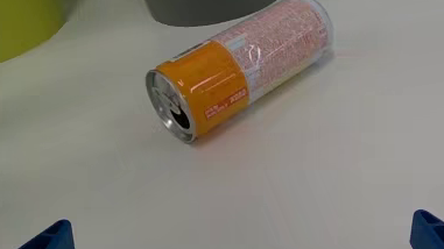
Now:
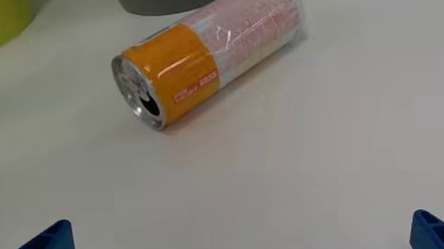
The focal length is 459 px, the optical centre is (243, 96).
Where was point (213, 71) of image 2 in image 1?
[243, 88]
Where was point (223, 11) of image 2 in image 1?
[255, 29]
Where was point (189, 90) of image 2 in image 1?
[220, 106]
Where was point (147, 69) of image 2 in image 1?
[180, 83]
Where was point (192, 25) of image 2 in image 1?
[225, 43]
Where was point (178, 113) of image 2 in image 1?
[208, 128]
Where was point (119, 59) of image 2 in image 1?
[153, 73]
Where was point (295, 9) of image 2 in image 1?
[324, 30]
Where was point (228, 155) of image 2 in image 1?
[255, 172]
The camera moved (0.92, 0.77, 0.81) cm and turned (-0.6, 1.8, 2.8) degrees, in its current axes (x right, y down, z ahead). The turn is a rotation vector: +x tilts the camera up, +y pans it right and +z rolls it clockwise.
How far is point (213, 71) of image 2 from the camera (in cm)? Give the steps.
In image 1: (243, 88)
Lens distortion: small
Corrected for the turn = (243, 88) rotated by (0.6, -1.8, -2.8) degrees = (228, 84)
Parallax in x = 228 - 213 = 15 px
Pixels from centre = 228 - 243 = -15 px
Depth = (focal length * move right - pixels from centre * move ahead) / parallax = (459 * 0.92 - (-15) * 0.81) / 15 = (422.28 - (-12.15)) / 15 = 434.43 / 15 = 29.0 cm
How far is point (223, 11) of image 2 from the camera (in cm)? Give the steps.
In image 1: (255, 29)
Lens distortion: small
Corrected for the turn = (255, 29) rotated by (0.6, -1.8, -2.8) degrees = (237, 24)
Parallax in x = 237 - 223 = 14 px
Pixels from centre = 237 - 243 = -6 px
Depth = (focal length * move right - pixels from centre * move ahead) / parallax = (459 * 0.92 - (-6) * 0.81) / 14 = (422.28 - (-4.86)) / 14 = 427.14 / 14 = 30.5 cm
